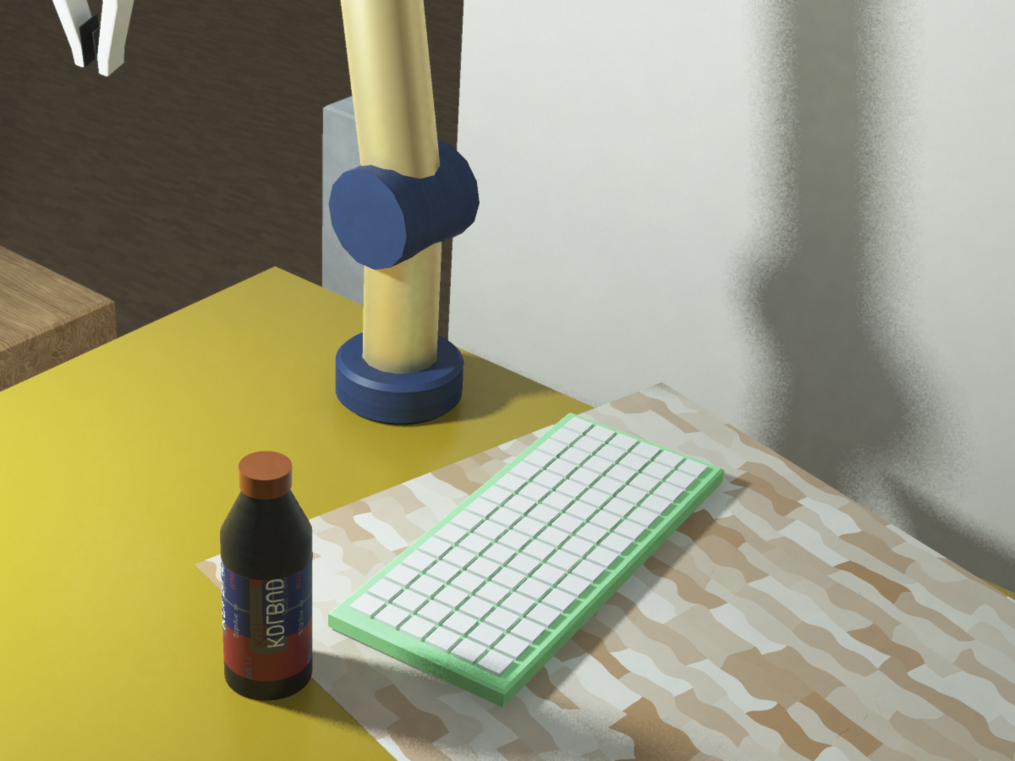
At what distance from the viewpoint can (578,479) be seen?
4.014ft

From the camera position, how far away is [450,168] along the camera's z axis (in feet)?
4.097

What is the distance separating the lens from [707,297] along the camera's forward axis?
157.0 cm

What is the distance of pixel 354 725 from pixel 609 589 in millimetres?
202

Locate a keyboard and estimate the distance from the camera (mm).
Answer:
(527, 557), 1139 mm

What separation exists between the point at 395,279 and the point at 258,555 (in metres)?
0.338

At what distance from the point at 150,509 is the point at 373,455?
169 millimetres

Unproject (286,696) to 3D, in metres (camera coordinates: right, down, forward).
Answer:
(-0.132, 0.188, 1.033)

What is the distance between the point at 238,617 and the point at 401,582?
13.8 centimetres

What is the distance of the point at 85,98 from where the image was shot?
4.276 m

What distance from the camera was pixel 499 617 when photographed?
3.554 ft

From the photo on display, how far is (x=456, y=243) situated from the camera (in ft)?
5.714

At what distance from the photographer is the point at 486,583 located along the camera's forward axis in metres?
1.112

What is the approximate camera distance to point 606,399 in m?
1.693

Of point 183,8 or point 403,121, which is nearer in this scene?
point 403,121

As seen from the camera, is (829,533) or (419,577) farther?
(829,533)

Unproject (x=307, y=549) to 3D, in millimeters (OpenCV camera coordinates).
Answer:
(-115, 97, 994)

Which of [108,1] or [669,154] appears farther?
[669,154]
